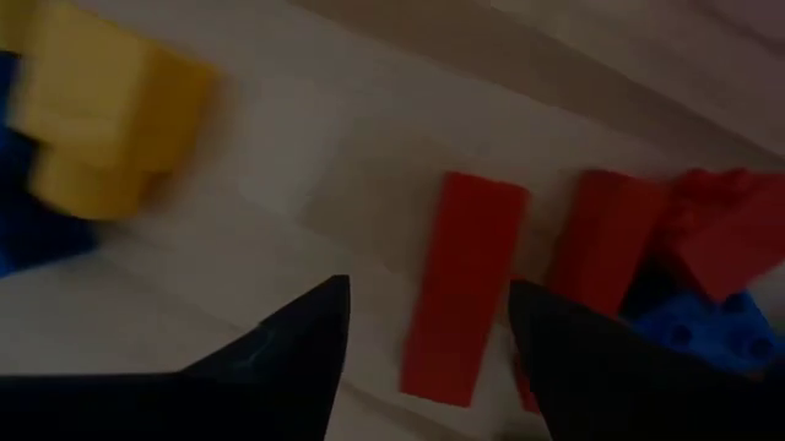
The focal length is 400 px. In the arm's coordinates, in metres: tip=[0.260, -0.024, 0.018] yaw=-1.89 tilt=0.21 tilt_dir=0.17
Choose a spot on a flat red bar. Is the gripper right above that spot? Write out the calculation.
Flat red bar: pixel (464, 284)
Spot straight below the gripper: (435, 274)
Gap right in the image: about 0.008 m
Gap up in the image: about -0.003 m
Image right, in the arm's axes = (cos(yaw), sin(yaw)) = (cos(-1.89), sin(-1.89)) = (-0.314, -0.949)
Image up, in the arm's axes = (-sin(yaw), cos(yaw)) = (0.949, -0.314)
Move = gap right * image right + gap up * image up = 0.008 * (-0.314, -0.949) + (-0.003) * (0.949, -0.314) = (-0.005, -0.007) m
Goal = tip + move = (0.260, -0.024) + (-0.005, -0.007) = (0.255, -0.031) m
Distance to move = sqrt((-0.005)^2 + (-0.007)^2) = 0.009 m
Lined up (within 0.02 m)? 0.009 < 0.02, so yes
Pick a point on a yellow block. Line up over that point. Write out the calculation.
Yellow block: pixel (104, 116)
Spot straight below the gripper: (435, 274)
Gap right in the image: about -0.092 m
Gap up in the image: about 0.046 m
Image right, in the arm's axes = (cos(yaw), sin(yaw)) = (cos(-1.89), sin(-1.89)) = (-0.314, -0.949)
Image up, in the arm's axes = (-sin(yaw), cos(yaw)) = (0.949, -0.314)
Move = gap right * image right + gap up * image up = -0.092 * (-0.314, -0.949) + 0.046 * (0.949, -0.314) = (0.073, 0.073) m
Goal = tip + move = (0.260, -0.024) + (0.073, 0.073) = (0.333, 0.049) m
Distance to move = sqrt(0.073^2 + 0.073^2) = 0.103 m
Lined up to begin with (within 0.02 m)? 0.103 >= 0.02, so no
